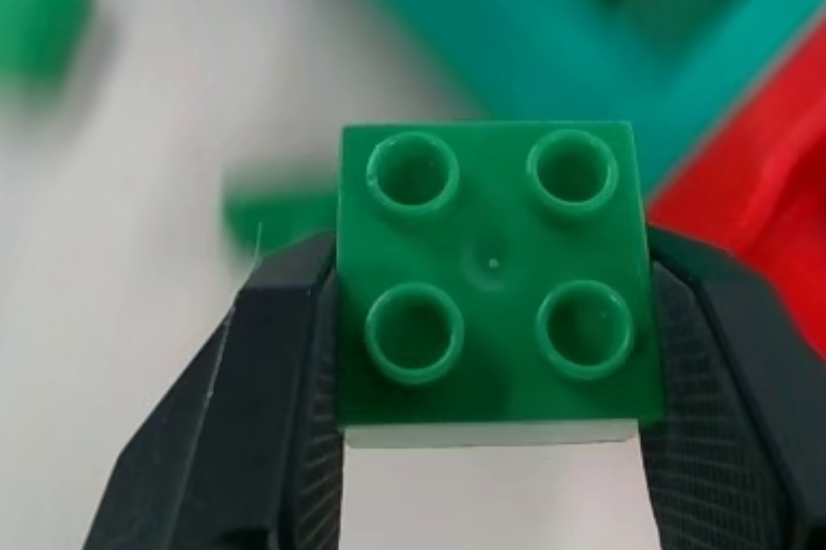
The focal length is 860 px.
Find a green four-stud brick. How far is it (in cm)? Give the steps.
Location: (497, 281)
Edge pixels: (338, 285), (649, 278)
Apparent size = √((649 − 338)² + (285 − 278)²) = 311 px
Real size ≈ 3.2 cm
Distance from the camera = focal length × real size ÷ apparent size = 860 × 3.2 ÷ 311 = 8.8 cm
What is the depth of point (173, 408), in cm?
6.7
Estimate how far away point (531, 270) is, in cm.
8.7
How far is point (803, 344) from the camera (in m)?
0.070
